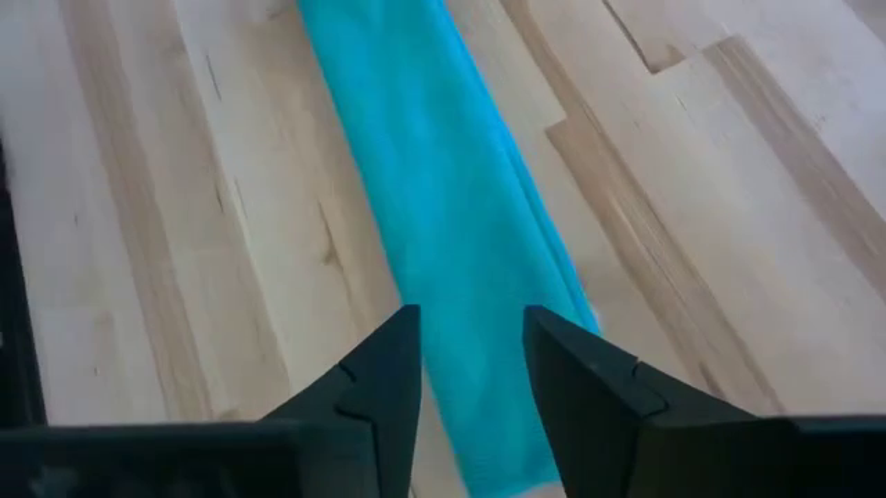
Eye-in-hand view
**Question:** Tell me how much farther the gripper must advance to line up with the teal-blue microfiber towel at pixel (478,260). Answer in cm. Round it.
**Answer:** 9 cm.

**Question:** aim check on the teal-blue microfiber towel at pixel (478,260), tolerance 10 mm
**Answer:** No.

